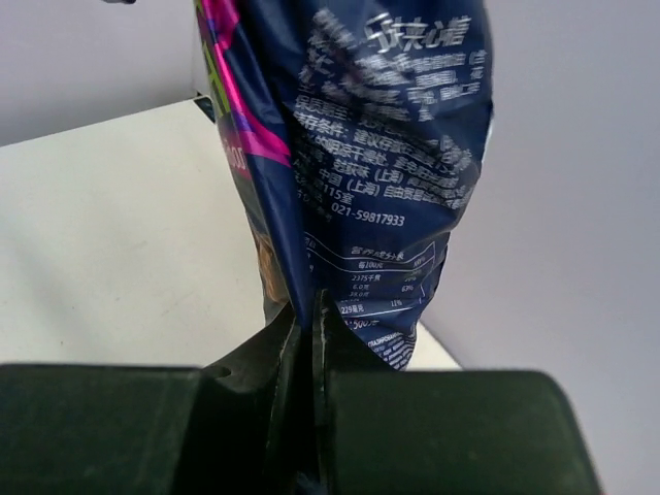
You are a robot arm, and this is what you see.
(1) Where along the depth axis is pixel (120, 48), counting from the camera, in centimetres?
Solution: 67.1
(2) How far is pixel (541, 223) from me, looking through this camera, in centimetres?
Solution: 45.9
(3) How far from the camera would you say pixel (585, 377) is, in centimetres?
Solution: 50.6
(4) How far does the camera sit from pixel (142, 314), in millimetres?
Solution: 544
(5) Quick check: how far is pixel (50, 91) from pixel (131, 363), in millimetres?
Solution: 468
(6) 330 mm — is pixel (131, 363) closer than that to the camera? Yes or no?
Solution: no
